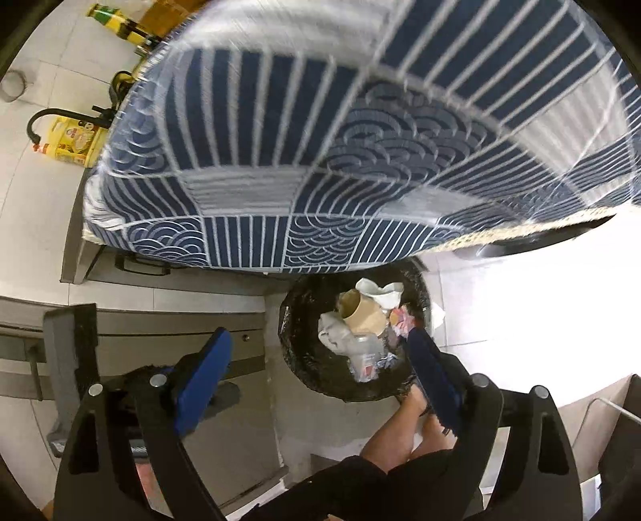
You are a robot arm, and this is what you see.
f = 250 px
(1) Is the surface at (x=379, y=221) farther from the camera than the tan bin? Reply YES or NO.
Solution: Not in frame
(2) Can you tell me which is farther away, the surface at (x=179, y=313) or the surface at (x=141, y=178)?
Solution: The surface at (x=179, y=313)
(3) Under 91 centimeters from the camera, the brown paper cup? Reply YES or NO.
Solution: YES
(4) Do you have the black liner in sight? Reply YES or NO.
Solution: YES
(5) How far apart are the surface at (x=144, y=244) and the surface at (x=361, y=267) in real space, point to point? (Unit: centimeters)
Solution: 23.2 centimeters
